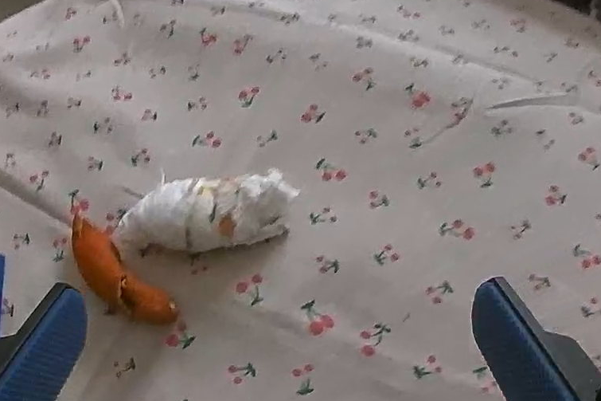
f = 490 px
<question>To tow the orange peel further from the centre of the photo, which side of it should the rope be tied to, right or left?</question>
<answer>left</answer>
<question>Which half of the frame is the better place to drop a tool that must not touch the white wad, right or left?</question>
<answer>right</answer>
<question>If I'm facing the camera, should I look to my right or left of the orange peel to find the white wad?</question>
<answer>left</answer>
